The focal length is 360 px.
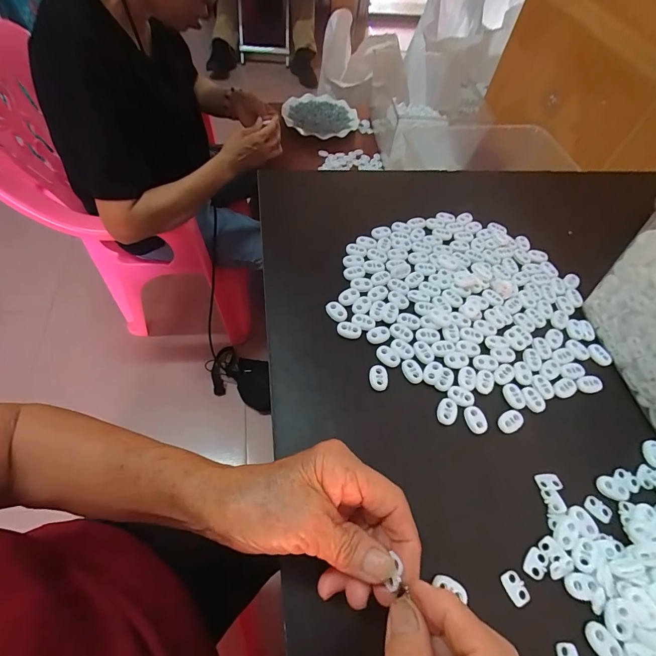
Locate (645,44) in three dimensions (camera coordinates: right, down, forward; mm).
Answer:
(516, -460, 591)

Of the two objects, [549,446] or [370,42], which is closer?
[549,446]

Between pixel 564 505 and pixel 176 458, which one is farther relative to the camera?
pixel 564 505

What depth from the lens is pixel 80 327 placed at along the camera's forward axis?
59.19 inches

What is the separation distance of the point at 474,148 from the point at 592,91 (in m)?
0.216

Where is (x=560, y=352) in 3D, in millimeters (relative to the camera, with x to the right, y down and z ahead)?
(220, 23, 344)

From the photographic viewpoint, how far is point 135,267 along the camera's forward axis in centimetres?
95.3

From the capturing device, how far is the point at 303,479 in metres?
0.200

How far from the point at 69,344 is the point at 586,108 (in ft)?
5.891

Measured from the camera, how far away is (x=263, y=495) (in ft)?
0.647

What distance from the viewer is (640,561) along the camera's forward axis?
0.251 metres

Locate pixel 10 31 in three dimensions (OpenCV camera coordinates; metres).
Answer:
(-0.654, -0.611, 0.751)

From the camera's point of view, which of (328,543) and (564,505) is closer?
(328,543)

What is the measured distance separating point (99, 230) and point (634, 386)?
0.873 metres

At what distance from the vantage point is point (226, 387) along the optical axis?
3.587 ft

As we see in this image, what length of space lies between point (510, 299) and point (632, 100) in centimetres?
52.6

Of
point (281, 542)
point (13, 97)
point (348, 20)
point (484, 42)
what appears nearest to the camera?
point (281, 542)

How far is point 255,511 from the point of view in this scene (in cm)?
19.3

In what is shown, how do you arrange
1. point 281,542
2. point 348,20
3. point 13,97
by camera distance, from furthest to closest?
point 348,20 → point 13,97 → point 281,542

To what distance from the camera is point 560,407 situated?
0.316 metres

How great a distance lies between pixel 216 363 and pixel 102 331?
745mm

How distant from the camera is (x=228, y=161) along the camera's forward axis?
2.453ft

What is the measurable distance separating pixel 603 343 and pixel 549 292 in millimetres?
69
